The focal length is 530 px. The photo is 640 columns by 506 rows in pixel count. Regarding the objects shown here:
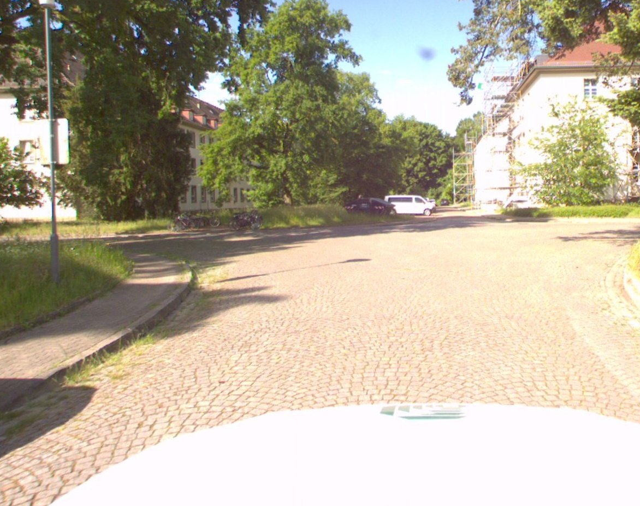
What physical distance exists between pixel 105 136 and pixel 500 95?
4743cm

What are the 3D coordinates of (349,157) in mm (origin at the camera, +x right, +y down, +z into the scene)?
(4138, -12182, 67874)

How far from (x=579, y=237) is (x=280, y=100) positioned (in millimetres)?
38486

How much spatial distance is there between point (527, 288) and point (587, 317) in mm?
2007

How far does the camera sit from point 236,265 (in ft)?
45.8

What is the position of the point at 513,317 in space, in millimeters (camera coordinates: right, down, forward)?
(2432, 800, 6376)

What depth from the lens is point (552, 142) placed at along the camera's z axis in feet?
117

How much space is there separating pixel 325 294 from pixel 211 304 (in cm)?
177

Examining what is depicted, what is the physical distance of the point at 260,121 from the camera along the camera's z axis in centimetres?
4989

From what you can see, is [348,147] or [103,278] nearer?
[103,278]

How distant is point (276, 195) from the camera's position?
65.9m

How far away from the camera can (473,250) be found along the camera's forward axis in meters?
14.0

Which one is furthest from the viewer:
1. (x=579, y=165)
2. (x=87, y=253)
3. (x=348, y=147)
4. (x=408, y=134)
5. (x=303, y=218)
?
(x=408, y=134)

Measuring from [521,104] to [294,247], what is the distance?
40368 millimetres

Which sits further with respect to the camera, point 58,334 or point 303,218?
point 303,218

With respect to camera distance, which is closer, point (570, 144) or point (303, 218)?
point (303, 218)

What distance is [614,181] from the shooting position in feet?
131

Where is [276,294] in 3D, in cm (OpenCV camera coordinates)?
(-65, 66, 915)

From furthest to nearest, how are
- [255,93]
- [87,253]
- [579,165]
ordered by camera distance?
1. [255,93]
2. [579,165]
3. [87,253]

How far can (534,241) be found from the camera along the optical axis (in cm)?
1587

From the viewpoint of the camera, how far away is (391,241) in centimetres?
1816

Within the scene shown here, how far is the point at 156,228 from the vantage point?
34737 millimetres

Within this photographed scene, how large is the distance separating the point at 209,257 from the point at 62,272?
681 centimetres
